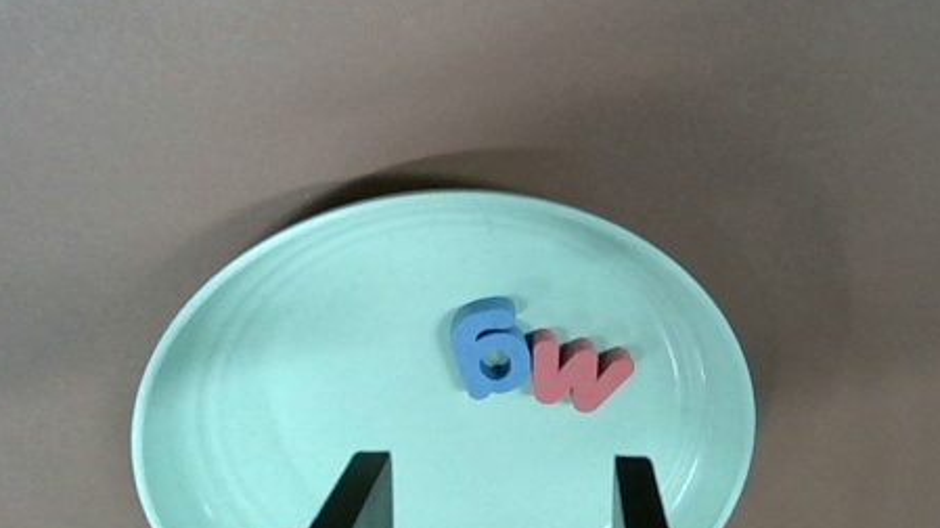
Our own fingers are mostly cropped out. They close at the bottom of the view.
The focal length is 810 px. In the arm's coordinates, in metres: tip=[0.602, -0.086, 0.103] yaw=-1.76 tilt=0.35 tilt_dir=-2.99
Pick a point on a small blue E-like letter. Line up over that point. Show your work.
Small blue E-like letter: at (493, 359)
Where the gripper would land: (478, 279)
Offset right in the image: about 0.003 m
Offset up in the image: about -0.029 m
Image right, in the arm's axes = (cos(yaw), sin(yaw)) = (cos(-1.76), sin(-1.76)) = (-0.188, -0.982)
Image up, in the arm's axes = (-sin(yaw), cos(yaw)) = (0.982, -0.188)
Move = offset right * image right + offset up * image up = 0.003 * (-0.188, -0.982) + (-0.029) * (0.982, -0.188) = (-0.029, 0.003) m
New position = tip + move = (0.602, -0.086) + (-0.029, 0.003) = (0.573, -0.083) m
Length of the move = sqrt((-0.029)^2 + 0.003^2) = 0.029 m
Lined up before the move (within 0.02 m)? 0.029 >= 0.02, so no
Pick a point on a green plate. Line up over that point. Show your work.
Green plate: at (306, 359)
Where the gripper would land: (478, 279)
Offset right in the image: about -0.058 m
Offset up in the image: about -0.025 m
Image right, in the arm's axes = (cos(yaw), sin(yaw)) = (cos(-1.76), sin(-1.76)) = (-0.188, -0.982)
Image up, in the arm's axes = (-sin(yaw), cos(yaw)) = (0.982, -0.188)
Move = offset right * image right + offset up * image up = -0.058 * (-0.188, -0.982) + (-0.025) * (0.982, -0.188) = (-0.014, 0.062) m
New position = tip + move = (0.602, -0.086) + (-0.014, 0.062) = (0.588, -0.024) m
Length of the move = sqrt((-0.014)^2 + 0.062^2) = 0.064 m
Lined up before the move (within 0.02 m)? 0.064 >= 0.02, so no
